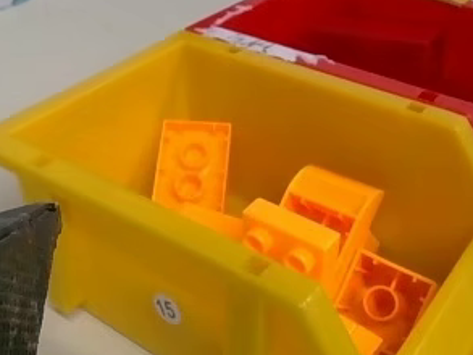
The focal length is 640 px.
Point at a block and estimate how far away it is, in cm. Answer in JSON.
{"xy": [192, 146], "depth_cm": 27.9}
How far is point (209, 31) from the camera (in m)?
0.29
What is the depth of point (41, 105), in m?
0.24
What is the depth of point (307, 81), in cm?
25.5
